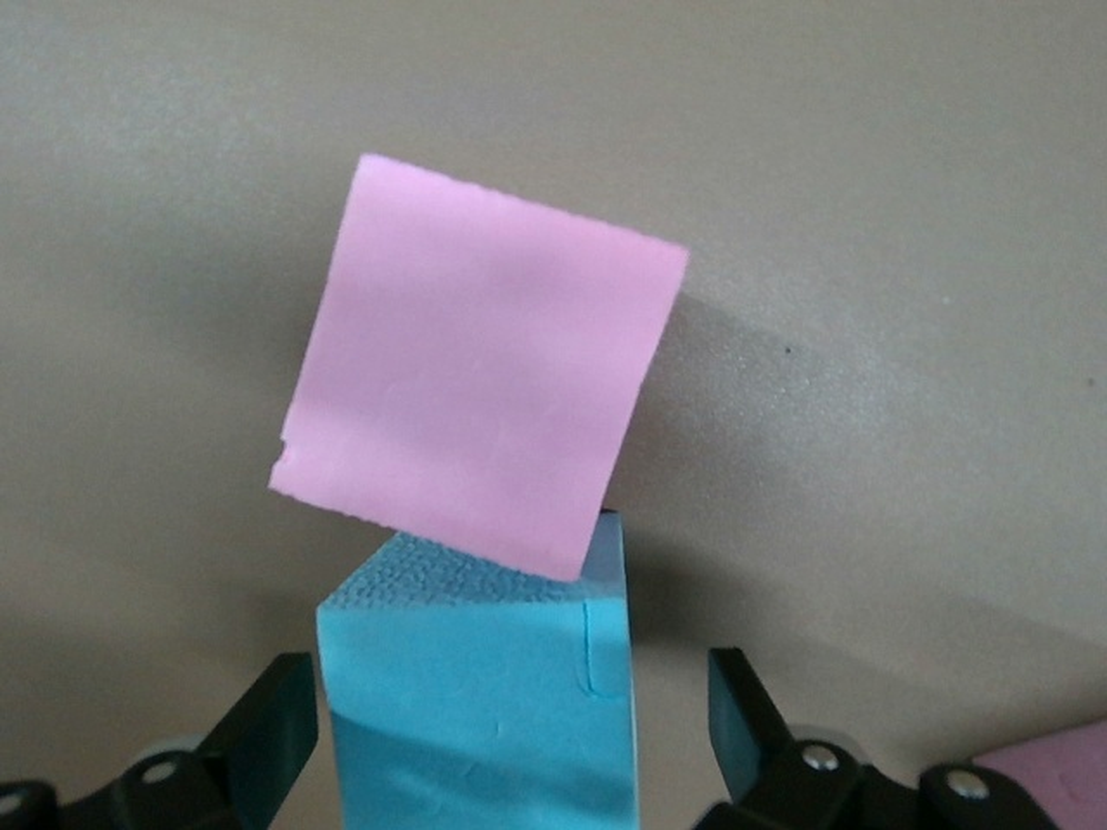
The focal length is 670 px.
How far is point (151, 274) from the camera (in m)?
0.178
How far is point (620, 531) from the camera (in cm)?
15.9
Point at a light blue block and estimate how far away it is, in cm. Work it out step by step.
Location: (478, 675)
Opposite edges: (328, 691), (630, 671)
Apparent span = sqrt((630 - 328)**2 + (691 - 671)**2) = 303 px
True span ~ 5.5 cm
Depth = focal length * true span / apparent span = 670 * 5.5 / 303 = 12.2 cm
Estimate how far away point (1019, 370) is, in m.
0.165
